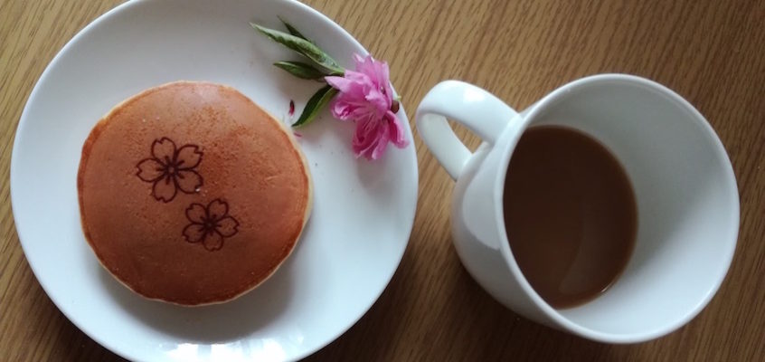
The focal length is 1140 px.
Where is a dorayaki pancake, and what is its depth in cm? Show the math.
Pixel: (193, 194)
Edges: (77, 176), (308, 210)
Apparent span = √((308 − 77)² + (210 − 176)²) = 233 px
Actual span ≈ 8.7 cm
Distance from the camera = focal length × actual span ÷ apparent span = 1140 × 8.7 ÷ 233 = 42.6 cm
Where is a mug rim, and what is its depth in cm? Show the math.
Pixel: (504, 234)
Edges: (587, 77), (636, 341)
Apparent span = √((636 − 587)² + (341 − 77)²) = 269 px
Actual span ≈ 8.7 cm
Distance from the camera = focal length × actual span ÷ apparent span = 1140 × 8.7 ÷ 269 = 36.9 cm
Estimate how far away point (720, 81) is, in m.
0.467
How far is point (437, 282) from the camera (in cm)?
45.8
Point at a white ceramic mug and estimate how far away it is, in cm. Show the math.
Pixel: (656, 180)
Edges: (418, 120), (732, 253)
Apparent span = √((732 − 418)² + (253 − 120)²) = 341 px
Actual span ≈ 11.9 cm
Distance from the camera = focal length × actual span ÷ apparent span = 1140 × 11.9 ÷ 341 = 39.8 cm
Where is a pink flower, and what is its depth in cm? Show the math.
Pixel: (368, 107)
Edges: (354, 55), (382, 155)
Apparent span = √((382 − 354)² + (155 − 55)²) = 104 px
Actual span ≈ 3.9 cm
Distance from the camera = focal length × actual span ÷ apparent span = 1140 × 3.9 ÷ 104 = 42.8 cm
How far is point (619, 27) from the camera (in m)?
0.467
